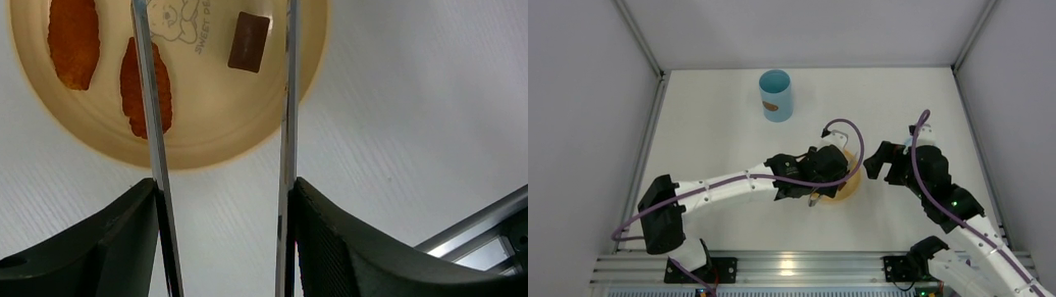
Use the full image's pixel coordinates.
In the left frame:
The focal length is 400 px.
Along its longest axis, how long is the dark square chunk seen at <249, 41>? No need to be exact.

0.03m

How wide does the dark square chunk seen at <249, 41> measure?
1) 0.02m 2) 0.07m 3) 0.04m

1) 0.02m

